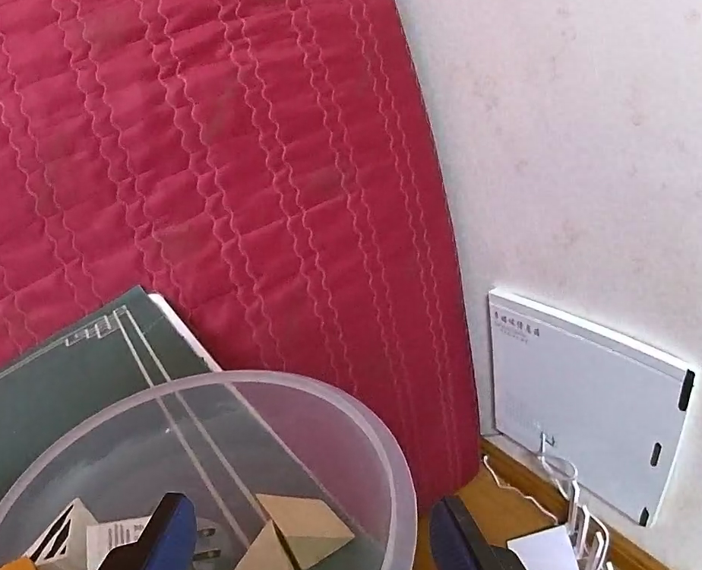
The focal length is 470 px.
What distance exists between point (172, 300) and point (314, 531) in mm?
466

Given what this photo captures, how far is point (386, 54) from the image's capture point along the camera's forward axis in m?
0.680

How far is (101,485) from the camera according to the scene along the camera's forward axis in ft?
0.747

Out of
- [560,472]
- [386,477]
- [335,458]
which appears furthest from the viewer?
[560,472]

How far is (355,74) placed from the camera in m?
0.658

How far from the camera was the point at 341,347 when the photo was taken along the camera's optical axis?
721mm

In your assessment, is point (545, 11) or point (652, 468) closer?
point (545, 11)

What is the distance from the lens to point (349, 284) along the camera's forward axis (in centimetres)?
71.0

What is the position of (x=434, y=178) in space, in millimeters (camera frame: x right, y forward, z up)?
(140, 772, 182)

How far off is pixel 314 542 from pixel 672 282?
1.863ft

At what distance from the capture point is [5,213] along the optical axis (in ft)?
1.463

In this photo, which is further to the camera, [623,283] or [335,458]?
[623,283]

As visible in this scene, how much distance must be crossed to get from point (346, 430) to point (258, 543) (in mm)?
74

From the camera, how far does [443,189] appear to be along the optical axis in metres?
0.789

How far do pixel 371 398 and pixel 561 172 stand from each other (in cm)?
47.6

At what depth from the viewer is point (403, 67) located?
0.703 metres

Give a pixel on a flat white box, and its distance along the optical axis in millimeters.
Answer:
(590, 413), 685 millimeters

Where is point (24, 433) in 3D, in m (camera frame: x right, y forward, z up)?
(-0.277, 0.314, -0.114)
